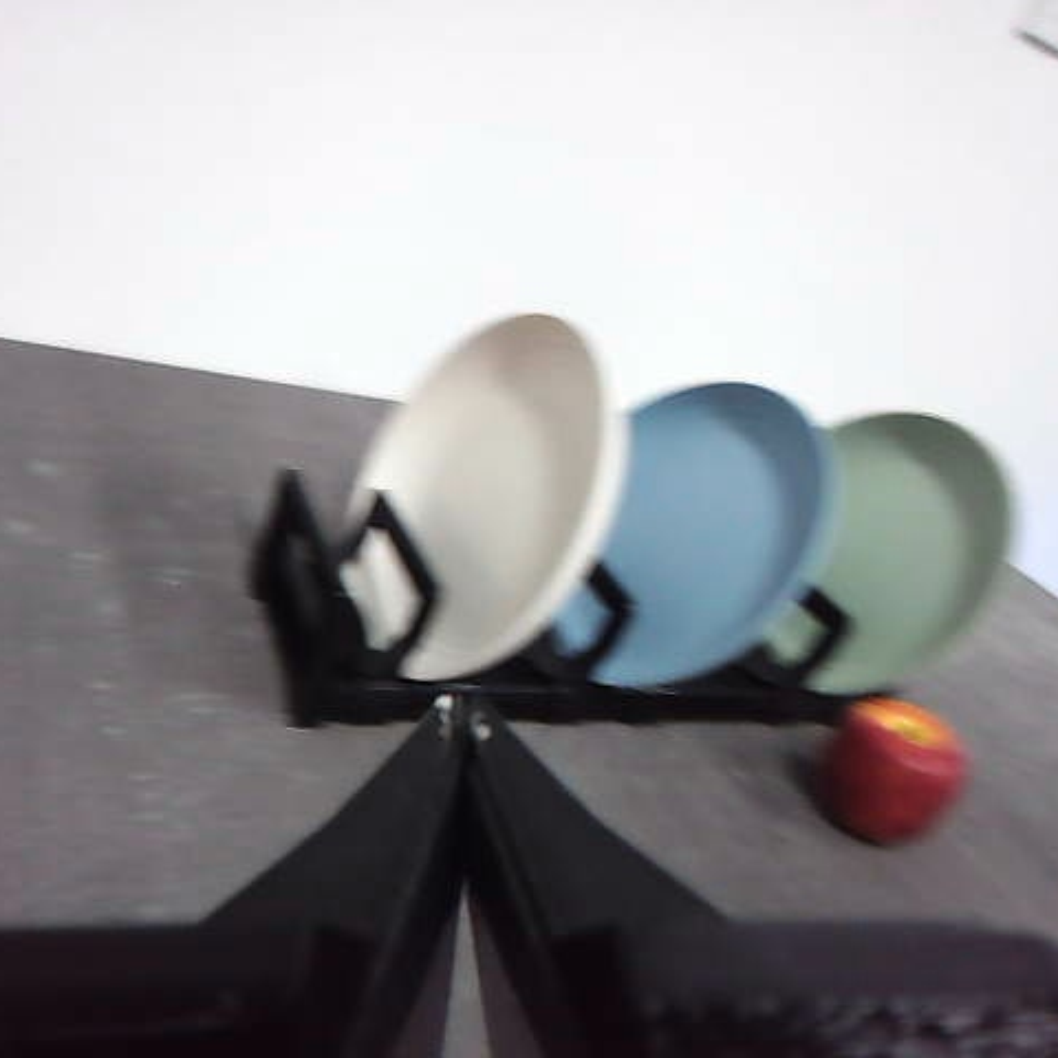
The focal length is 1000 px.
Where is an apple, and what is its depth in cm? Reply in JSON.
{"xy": [893, 765], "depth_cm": 52.1}
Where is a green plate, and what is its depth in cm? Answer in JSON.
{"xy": [922, 497], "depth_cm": 65.4}
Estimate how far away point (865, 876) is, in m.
0.52
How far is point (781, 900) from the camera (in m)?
0.48
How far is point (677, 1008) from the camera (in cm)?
5.2
